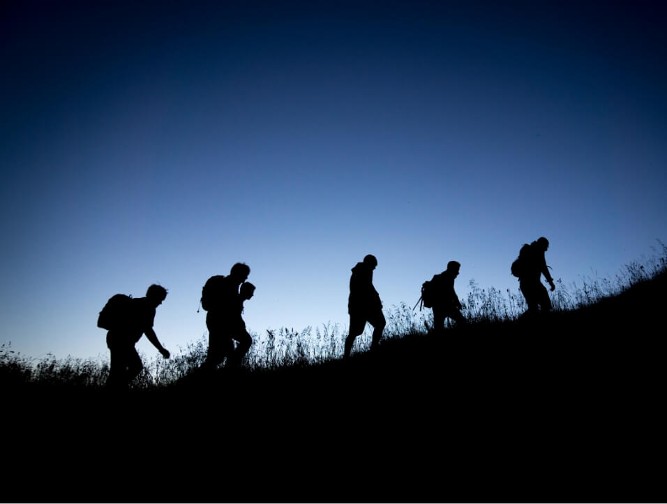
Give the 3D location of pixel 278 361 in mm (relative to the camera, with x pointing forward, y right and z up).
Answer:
(5633, -973, -1940)

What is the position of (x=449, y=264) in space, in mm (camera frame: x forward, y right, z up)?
(6352, 2327, -259)

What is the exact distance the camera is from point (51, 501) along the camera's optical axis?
1.95m

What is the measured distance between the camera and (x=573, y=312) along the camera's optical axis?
6.85m

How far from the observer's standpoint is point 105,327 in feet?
13.7

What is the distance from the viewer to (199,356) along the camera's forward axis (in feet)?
20.8

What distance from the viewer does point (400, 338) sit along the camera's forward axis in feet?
21.7

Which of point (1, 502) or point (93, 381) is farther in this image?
point (93, 381)

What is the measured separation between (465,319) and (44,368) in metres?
8.52

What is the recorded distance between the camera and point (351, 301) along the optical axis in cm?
540

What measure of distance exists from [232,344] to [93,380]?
3.33 m

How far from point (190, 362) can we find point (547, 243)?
23.6 feet

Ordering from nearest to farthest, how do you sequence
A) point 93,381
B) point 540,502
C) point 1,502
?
point 540,502, point 1,502, point 93,381

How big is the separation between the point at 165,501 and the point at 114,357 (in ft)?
9.67

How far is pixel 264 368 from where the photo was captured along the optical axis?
5.30 m

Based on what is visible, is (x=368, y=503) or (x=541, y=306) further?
(x=541, y=306)

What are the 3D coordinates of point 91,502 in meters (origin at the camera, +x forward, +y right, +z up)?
(1.90, -1.46, -1.51)

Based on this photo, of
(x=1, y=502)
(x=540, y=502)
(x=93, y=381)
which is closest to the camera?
(x=540, y=502)

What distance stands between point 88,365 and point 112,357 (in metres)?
3.46

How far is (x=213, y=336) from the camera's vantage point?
4273mm

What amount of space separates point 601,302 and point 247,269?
7969 millimetres

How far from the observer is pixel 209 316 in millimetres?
4324
